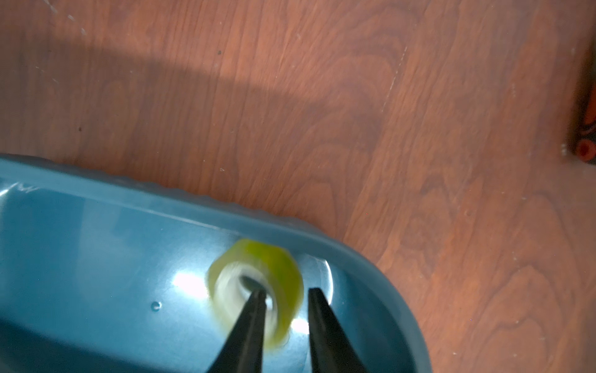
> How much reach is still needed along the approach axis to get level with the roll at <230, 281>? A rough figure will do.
Around 1 centimeter to go.
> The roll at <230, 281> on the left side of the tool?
yes
